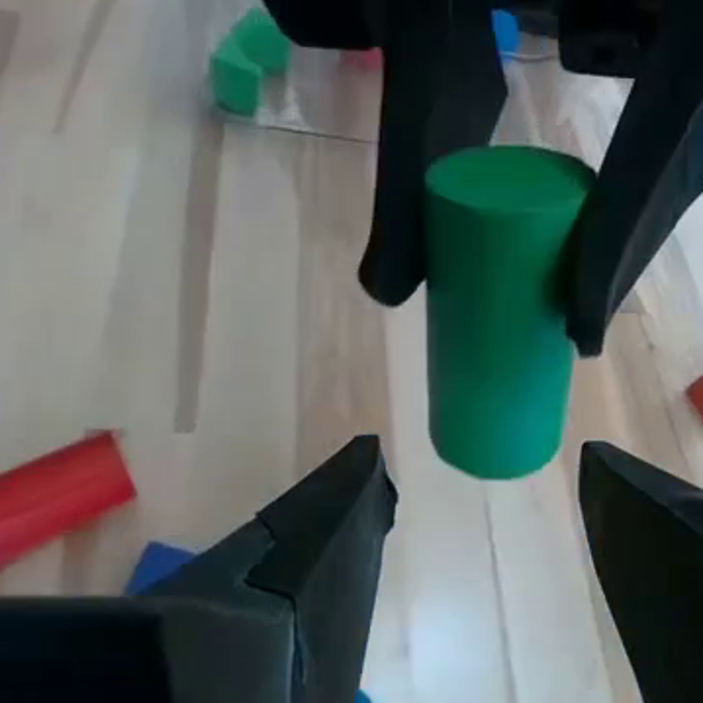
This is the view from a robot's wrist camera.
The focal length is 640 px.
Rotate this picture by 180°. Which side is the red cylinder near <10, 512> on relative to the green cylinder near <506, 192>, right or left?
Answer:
Right
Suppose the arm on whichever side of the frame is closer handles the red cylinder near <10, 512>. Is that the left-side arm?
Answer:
Yes
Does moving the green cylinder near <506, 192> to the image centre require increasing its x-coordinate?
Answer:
No
